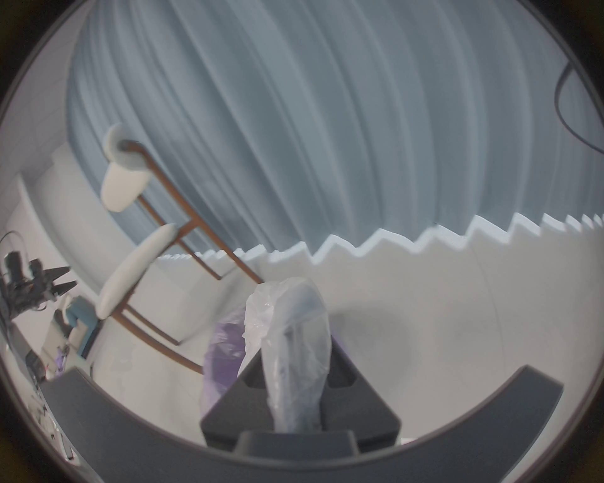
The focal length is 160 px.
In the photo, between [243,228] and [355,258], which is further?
[243,228]

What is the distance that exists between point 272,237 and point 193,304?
637mm

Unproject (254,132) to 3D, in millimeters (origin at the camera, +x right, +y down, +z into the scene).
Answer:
(-138, -319, 409)

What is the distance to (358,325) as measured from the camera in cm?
42.4

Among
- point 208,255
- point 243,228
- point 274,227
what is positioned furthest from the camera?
point 208,255

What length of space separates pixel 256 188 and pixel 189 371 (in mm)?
819

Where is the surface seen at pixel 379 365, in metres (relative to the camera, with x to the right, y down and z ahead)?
(0.195, 0.308, 0.322)

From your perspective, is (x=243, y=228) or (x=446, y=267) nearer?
(x=446, y=267)

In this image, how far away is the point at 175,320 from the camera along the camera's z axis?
2.519ft

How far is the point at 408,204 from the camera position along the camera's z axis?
1.436 ft

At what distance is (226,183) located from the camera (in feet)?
1.89

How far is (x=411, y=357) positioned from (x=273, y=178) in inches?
24.76

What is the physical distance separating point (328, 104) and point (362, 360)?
0.67 m

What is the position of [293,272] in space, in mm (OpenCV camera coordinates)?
(-32, 133, 697)

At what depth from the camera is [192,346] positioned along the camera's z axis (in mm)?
585

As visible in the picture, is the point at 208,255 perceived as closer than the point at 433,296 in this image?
No

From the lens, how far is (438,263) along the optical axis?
43.4 cm

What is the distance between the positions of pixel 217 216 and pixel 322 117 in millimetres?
662

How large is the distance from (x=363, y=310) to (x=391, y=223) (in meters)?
0.33

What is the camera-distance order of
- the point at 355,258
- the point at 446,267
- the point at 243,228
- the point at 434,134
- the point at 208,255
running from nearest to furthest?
the point at 434,134 < the point at 446,267 < the point at 355,258 < the point at 243,228 < the point at 208,255

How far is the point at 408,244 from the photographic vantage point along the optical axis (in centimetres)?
54.4

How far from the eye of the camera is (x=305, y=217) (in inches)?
23.77

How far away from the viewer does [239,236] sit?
0.85 meters
